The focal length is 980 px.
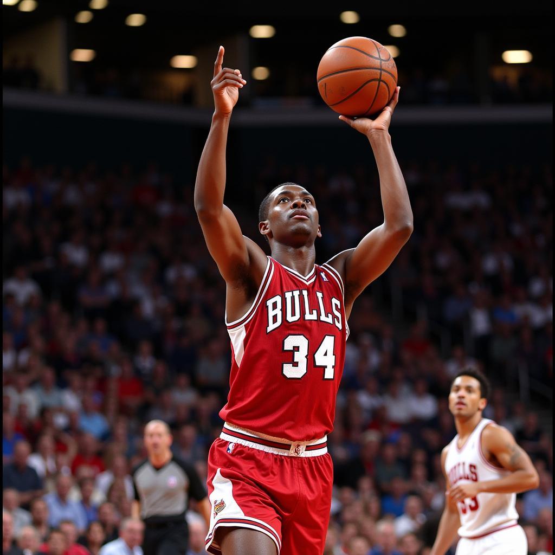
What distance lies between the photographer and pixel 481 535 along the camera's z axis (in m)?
6.55

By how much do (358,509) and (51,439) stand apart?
11.5ft

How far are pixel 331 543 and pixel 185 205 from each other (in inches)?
413

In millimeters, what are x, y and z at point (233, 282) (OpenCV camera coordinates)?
(-198, 21, 4387)

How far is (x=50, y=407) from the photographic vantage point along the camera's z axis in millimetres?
11883

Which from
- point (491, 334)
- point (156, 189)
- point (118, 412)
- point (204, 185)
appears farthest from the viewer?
point (156, 189)

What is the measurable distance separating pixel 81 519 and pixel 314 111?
1273 cm

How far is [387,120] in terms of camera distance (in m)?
4.69

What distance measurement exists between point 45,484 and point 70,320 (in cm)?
423

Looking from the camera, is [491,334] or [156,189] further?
[156,189]

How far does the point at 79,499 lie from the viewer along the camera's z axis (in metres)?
10.2

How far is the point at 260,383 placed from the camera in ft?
14.3

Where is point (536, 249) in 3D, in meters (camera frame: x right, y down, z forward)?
(4.85, -0.53, 18.38)

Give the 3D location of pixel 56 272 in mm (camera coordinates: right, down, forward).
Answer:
(-3351, -70, 14867)

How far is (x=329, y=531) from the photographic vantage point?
381 inches

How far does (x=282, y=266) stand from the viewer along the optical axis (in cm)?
457

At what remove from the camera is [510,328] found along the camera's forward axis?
16.0 meters

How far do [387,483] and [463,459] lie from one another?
18.6 ft

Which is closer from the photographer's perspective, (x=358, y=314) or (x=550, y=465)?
(x=550, y=465)

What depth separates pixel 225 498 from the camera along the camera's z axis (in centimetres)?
427

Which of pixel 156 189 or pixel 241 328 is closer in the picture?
pixel 241 328

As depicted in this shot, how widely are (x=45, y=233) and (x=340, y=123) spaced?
8.43m

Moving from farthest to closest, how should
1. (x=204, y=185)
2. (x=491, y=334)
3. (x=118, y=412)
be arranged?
(x=491, y=334) → (x=118, y=412) → (x=204, y=185)
